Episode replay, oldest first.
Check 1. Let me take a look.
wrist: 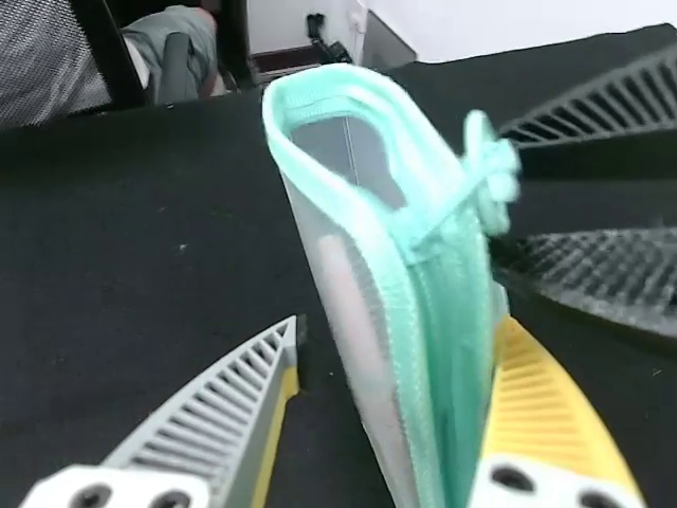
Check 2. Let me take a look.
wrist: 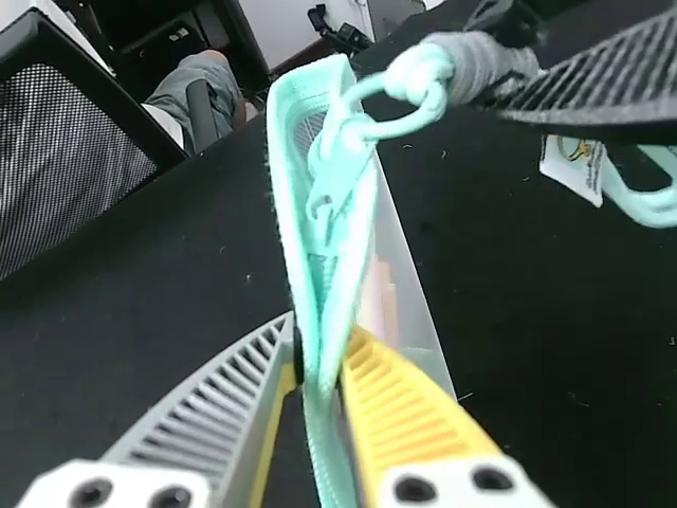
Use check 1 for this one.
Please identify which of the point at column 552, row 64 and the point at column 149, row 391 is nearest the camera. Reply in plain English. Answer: The point at column 149, row 391, by the look of it.
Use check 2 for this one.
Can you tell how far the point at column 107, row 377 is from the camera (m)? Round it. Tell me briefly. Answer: 0.39 m from the camera.
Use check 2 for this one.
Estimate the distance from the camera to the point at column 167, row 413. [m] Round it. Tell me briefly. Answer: I'd estimate 0.09 m.
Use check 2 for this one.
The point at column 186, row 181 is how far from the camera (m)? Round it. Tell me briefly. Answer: About 0.50 m.
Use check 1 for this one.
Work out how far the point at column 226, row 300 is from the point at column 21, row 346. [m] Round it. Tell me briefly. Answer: Roughly 0.13 m.
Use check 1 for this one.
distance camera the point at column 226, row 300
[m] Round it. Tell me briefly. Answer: That's 0.33 m.
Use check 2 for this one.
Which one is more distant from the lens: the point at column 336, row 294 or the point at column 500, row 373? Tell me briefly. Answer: The point at column 500, row 373, it's more distant.
